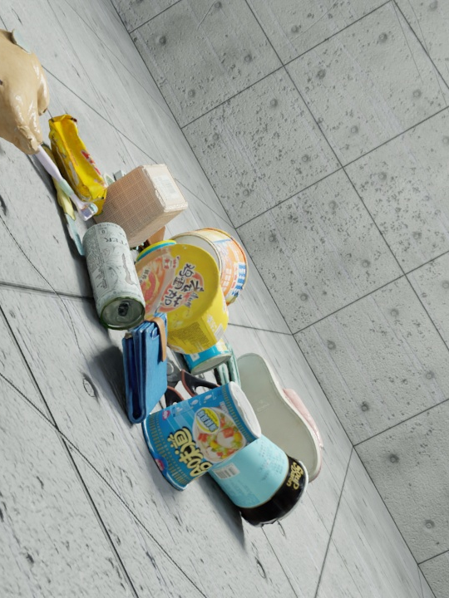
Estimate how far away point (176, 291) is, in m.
1.027
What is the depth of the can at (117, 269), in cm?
94.7
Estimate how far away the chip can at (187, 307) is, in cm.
120.4
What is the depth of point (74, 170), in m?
1.033
